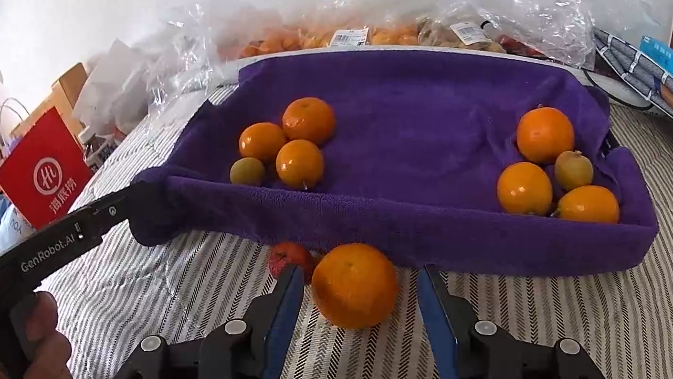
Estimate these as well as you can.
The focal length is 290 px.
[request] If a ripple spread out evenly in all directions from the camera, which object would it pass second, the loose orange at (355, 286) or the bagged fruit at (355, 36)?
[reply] the bagged fruit
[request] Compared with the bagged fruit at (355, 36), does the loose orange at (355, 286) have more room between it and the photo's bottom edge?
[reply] no
